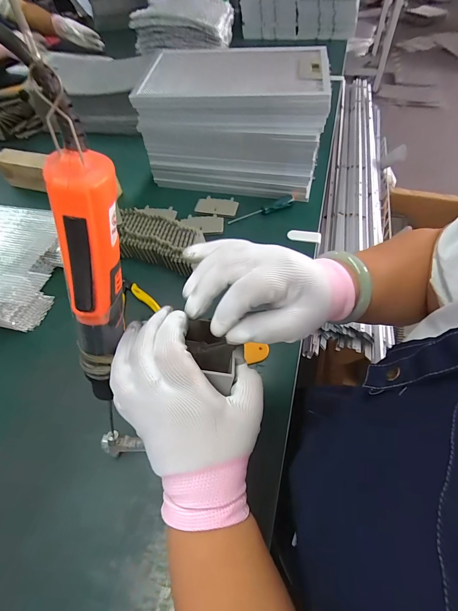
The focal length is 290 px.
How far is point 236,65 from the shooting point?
63.1cm

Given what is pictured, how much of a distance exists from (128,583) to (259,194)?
2.081 ft

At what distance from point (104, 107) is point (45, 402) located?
0.768 metres

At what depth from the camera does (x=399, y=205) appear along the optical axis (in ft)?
2.911

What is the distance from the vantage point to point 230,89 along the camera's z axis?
27.53 inches

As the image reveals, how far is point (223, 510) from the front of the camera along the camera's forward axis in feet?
0.639

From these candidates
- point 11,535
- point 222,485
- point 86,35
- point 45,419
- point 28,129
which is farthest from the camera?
point 86,35

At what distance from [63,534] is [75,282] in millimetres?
319

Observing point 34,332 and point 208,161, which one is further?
point 208,161

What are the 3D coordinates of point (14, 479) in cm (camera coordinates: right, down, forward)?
(-26.4, 21.5, 36.9)

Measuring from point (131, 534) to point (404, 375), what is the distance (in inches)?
13.06

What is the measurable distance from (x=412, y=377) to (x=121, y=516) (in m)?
0.346

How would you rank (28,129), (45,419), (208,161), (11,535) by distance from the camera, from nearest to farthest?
(11,535)
(45,419)
(208,161)
(28,129)

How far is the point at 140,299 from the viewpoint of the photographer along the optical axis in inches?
19.51

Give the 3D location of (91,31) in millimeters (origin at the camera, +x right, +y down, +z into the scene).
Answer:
(-495, -993, 1118)

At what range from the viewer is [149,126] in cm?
56.6

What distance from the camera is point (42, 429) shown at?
0.399 meters

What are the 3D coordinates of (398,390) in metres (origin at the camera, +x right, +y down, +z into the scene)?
(0.133, 0.067, 0.221)

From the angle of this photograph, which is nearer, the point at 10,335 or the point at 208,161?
the point at 10,335

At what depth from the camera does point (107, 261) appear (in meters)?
0.192

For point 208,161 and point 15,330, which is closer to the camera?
point 15,330

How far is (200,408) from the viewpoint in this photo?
20.1cm

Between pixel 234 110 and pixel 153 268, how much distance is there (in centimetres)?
30.6
